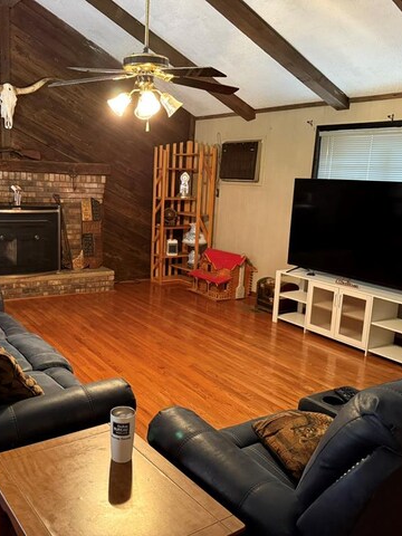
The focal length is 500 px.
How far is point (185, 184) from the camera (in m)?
6.754
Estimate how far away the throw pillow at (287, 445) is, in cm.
189.9
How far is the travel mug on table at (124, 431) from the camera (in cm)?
153.2
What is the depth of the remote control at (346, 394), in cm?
238.1
